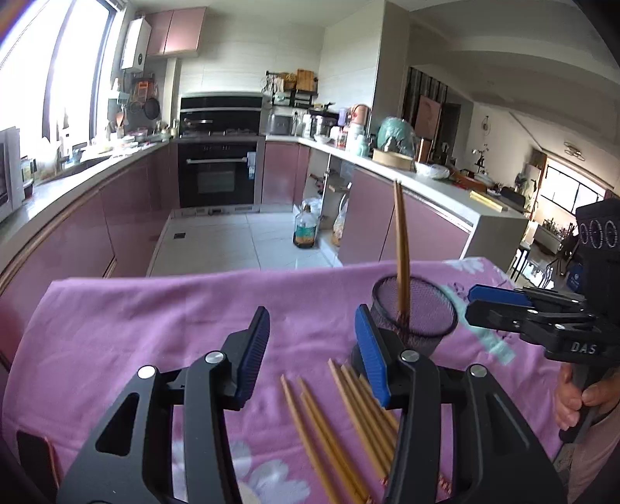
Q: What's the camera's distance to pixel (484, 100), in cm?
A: 286.9 cm
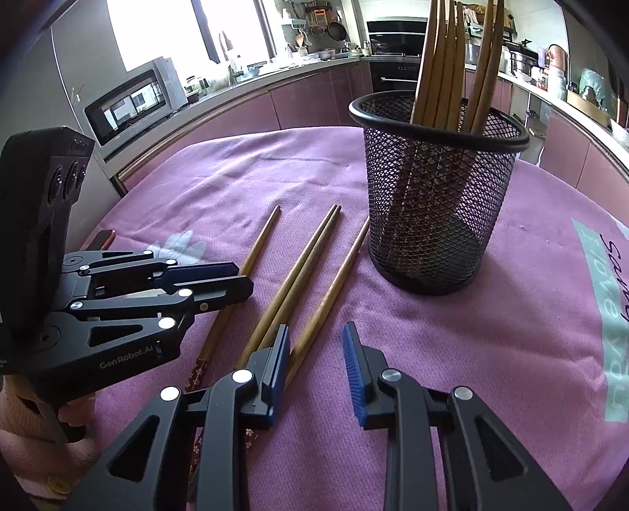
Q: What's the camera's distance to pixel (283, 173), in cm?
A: 25.1 cm
